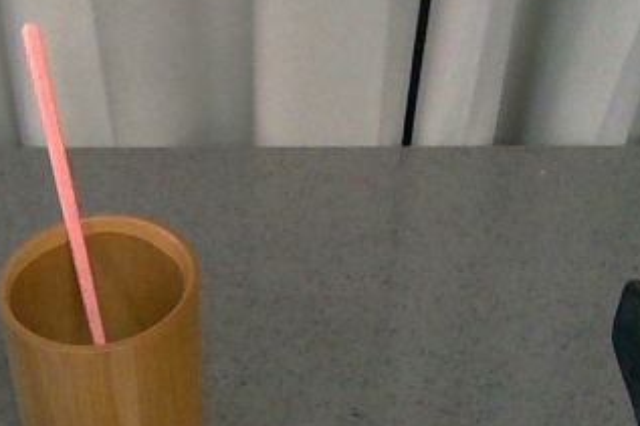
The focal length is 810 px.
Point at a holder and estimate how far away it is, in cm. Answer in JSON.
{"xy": [108, 404], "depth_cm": 30.0}
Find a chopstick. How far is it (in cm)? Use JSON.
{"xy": [61, 184], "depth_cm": 34.1}
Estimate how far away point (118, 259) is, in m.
0.357
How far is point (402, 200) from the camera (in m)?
0.574
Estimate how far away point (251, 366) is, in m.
0.443
